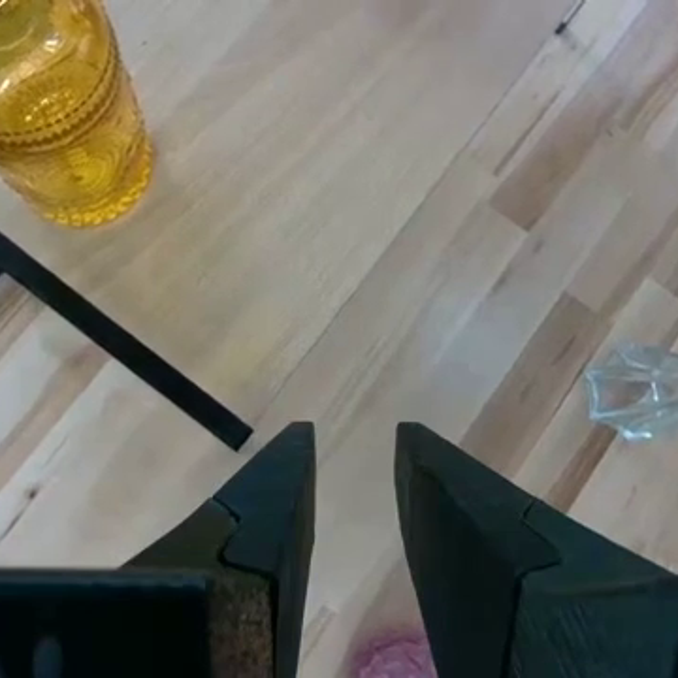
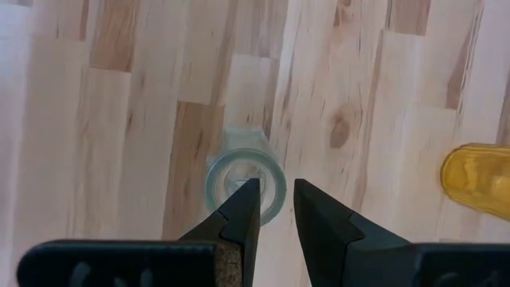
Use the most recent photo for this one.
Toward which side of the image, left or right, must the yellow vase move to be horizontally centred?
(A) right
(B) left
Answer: B
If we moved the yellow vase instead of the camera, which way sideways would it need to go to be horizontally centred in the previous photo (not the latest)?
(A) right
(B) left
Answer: A
